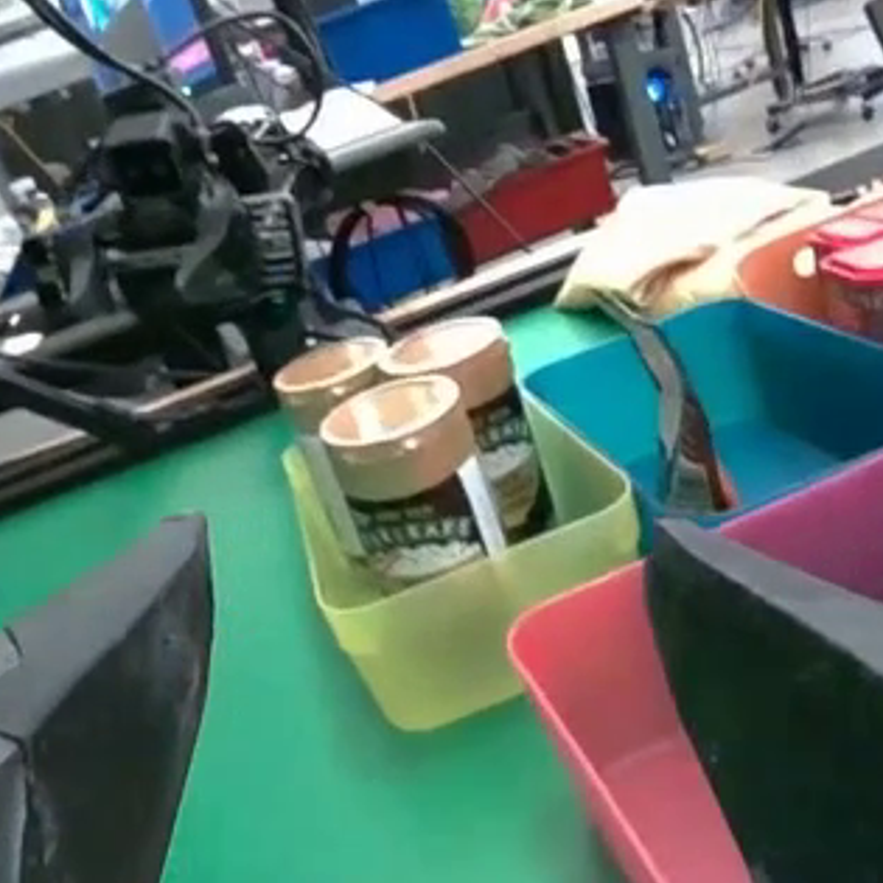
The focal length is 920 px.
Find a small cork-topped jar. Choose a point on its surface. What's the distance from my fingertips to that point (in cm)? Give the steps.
Where the fingertips would meet: at (438, 551), depth ~ 10.9 cm
Small cork-topped jar: at (399, 435), depth ~ 33.8 cm
Ahead = object depth - fingertip depth = 33.8 - 10.9 = 22.9 cm
Right of the fingertips ~ 0.8 cm
Down from the fingertips ~ -0.3 cm
Distance = sqrt(ahead**2 + right**2 + down**2) = sqrt(22.9**2 + 0.8**2 + (-0.3)**2) = 22.9 cm
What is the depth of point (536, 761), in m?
0.32
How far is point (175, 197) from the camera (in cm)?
57.4
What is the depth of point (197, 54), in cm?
110.9
